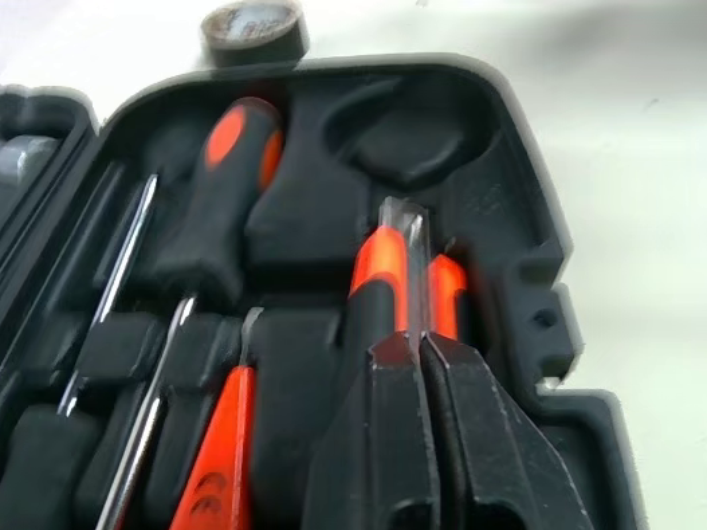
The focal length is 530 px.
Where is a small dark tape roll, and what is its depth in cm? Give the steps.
Pixel: (262, 30)
Endpoints: (203, 36), (305, 27)
Size in pixels = √((305 - 203)² + (36 - 27)²) = 102 px
True size ≈ 4.9 cm
Distance = focal length × true size / size in pixels = 530 × 4.9 / 102 = 25.5 cm
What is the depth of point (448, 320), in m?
0.12
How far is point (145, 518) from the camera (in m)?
0.11
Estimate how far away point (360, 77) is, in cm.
18.8
